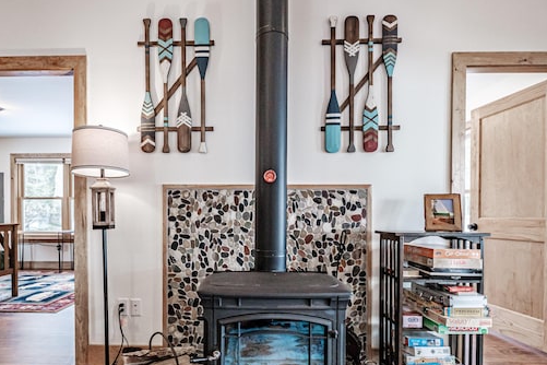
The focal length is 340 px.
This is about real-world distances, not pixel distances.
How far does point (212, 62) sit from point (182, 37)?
24cm

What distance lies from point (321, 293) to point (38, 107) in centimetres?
456

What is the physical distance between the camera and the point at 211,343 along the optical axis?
1480mm

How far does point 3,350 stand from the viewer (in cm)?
248

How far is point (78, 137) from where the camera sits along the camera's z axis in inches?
77.0

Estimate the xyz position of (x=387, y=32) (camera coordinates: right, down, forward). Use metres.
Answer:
(0.74, -0.97, 2.18)

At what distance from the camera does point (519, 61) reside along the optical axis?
2.17 metres

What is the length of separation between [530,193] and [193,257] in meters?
2.51

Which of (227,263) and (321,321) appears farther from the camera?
(227,263)

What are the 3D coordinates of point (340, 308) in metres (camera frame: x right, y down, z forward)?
(0.30, 0.56, 1.46)

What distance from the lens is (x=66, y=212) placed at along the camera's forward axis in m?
5.86

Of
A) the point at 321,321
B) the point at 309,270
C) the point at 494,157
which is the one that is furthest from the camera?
the point at 494,157

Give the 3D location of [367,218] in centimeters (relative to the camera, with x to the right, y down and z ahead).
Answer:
(62, 23, 217)

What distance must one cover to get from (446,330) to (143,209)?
6.45 ft

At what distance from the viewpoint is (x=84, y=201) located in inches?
91.9

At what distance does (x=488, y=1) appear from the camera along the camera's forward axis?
219cm

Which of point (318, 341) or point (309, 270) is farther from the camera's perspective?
point (309, 270)

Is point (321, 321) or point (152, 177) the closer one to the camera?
point (321, 321)

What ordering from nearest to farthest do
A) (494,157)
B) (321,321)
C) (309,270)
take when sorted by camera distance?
(321,321) < (309,270) < (494,157)

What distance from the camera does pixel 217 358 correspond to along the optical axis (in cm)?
148

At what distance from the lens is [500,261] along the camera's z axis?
8.88ft

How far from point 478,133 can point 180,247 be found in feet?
8.72

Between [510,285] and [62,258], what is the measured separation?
623 centimetres
